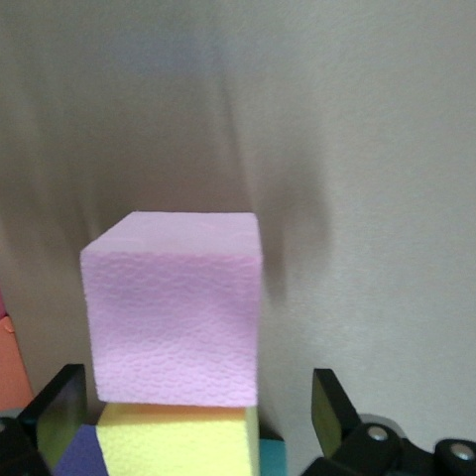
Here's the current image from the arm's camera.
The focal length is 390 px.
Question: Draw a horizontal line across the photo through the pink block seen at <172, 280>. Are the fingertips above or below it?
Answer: below

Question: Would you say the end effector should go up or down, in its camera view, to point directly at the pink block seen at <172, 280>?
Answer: up

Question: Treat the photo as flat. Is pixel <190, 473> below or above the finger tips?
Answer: below

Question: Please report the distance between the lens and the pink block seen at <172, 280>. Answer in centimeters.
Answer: approximately 12.1 cm

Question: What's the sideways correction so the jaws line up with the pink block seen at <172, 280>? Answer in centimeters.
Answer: 0.6 cm to the left

